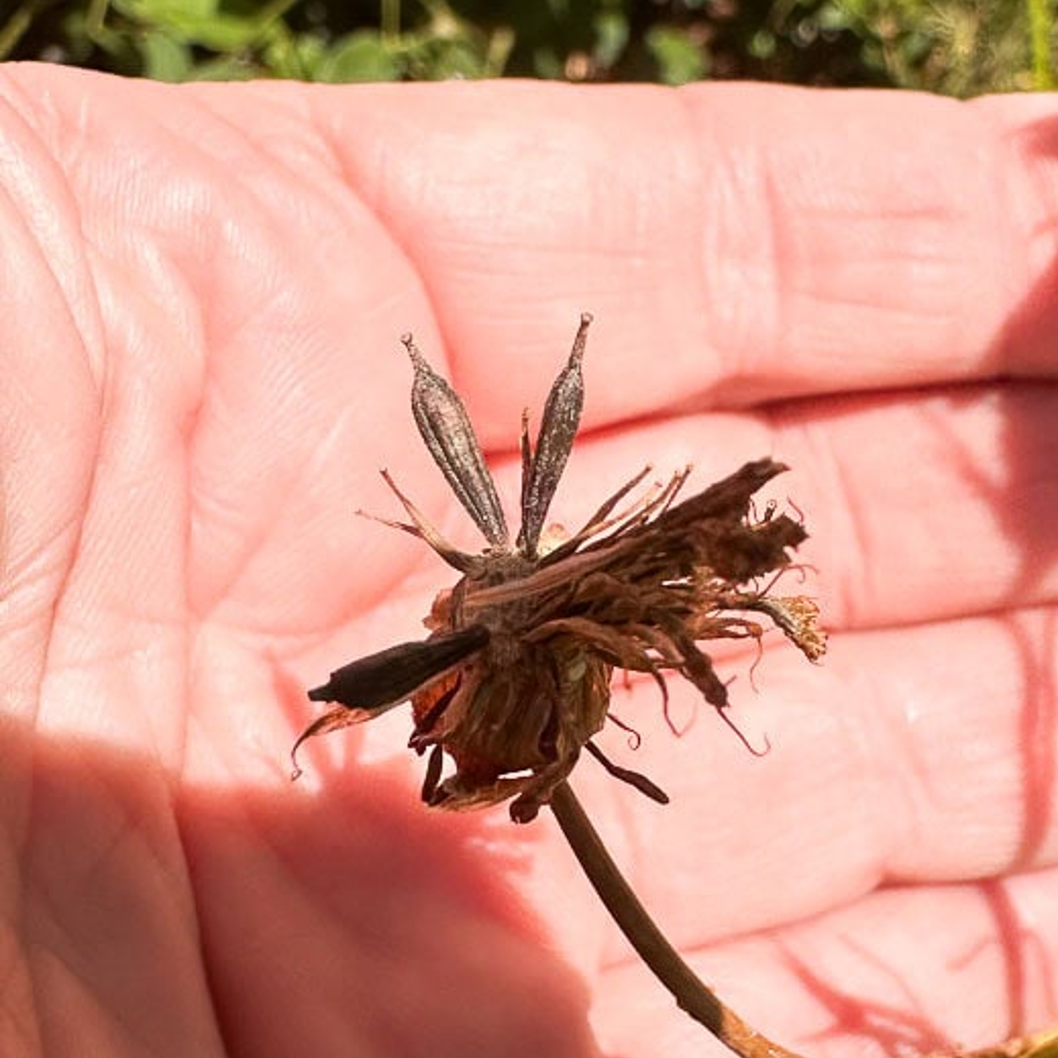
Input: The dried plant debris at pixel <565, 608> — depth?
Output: approx. 170 mm
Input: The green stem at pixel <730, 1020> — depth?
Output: approx. 186 mm
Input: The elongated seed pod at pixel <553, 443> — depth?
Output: approx. 178 mm
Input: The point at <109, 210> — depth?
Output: approx. 201 mm
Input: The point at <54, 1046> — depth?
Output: approx. 183 mm
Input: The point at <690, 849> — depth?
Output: approx. 227 mm
